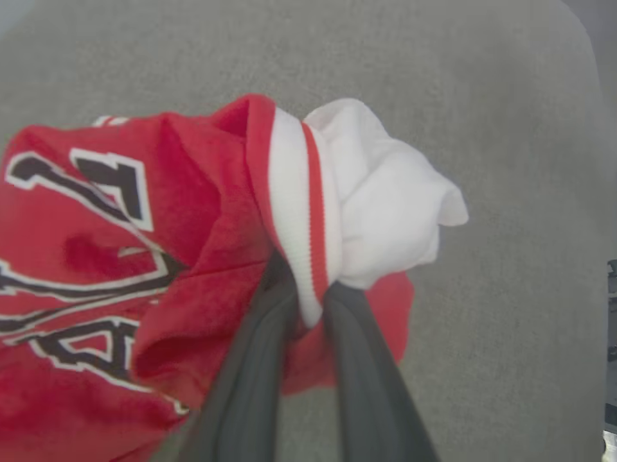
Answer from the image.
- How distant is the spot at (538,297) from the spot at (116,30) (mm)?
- About 341 millimeters, straight-line.
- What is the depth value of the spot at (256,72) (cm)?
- 21.2 centimeters, roughly.
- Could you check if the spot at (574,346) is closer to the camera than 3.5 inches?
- no
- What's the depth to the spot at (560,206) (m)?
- I'd estimate 0.224 meters.
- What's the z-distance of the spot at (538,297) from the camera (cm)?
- The spot at (538,297) sits about 19.5 centimeters away.
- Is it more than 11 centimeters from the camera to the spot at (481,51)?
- yes
